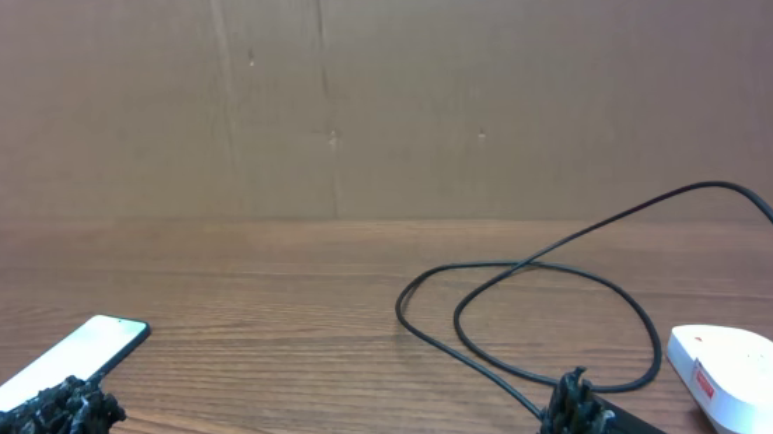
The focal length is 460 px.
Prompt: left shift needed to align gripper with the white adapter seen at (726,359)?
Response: no

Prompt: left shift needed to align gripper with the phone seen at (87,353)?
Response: yes

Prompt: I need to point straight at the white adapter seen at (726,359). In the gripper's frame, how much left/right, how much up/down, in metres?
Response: Shift 0.252 m to the right and 0.118 m down.

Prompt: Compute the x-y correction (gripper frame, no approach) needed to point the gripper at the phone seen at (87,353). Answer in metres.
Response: The sideways and vertical offset from the gripper's axis to the phone seen at (87,353) is 0.222 m to the left and 0.198 m down.

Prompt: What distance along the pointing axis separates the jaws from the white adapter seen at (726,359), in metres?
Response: Roughly 0.158 m.

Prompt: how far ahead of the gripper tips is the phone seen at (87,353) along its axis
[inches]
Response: Close to 10.2 in.

